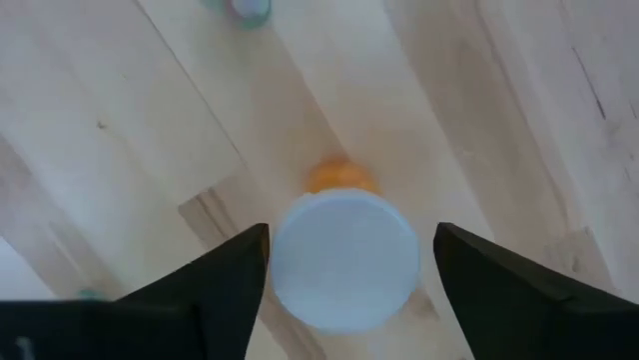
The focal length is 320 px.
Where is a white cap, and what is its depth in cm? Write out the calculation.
Pixel: (344, 255)
Endpoints: (304, 321), (385, 200)
Span in the image = √((385 − 304)² + (321 − 200)²) = 146 px
True span ≈ 4.3 cm
Depth = focal length × true span / span in the image = 320 × 4.3 / 146 = 9.4 cm
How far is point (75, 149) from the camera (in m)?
0.15
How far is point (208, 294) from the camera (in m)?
0.06
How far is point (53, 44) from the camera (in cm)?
14.1
